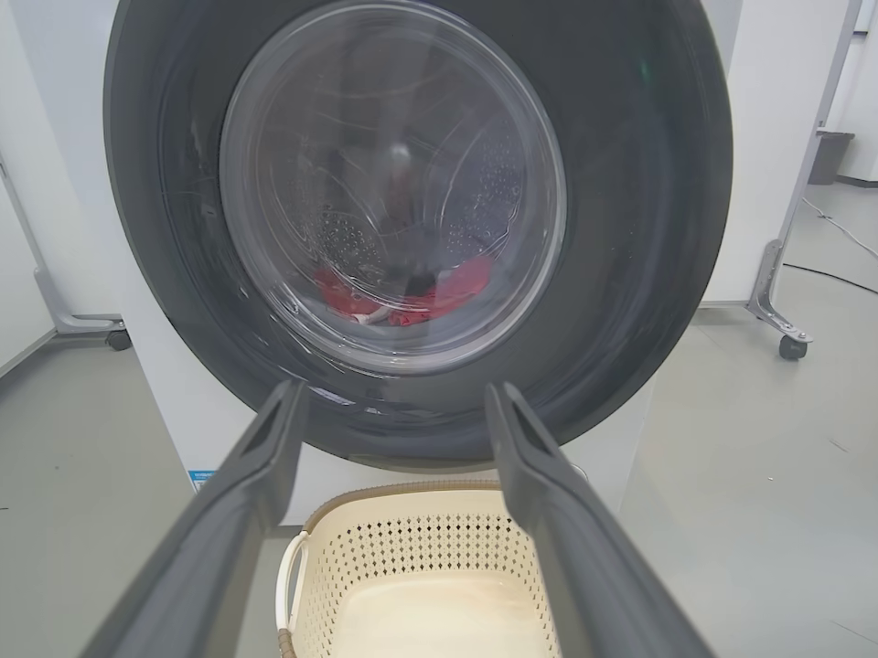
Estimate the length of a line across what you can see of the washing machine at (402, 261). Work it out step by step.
Physical size ≈ 53.4 cm
Edge pixels: (112, 261), (713, 261)
Size in the image = 713 − 112 = 601 px
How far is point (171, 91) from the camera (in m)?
0.362
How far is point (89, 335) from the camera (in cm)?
125.1
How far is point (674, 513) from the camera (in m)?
0.653
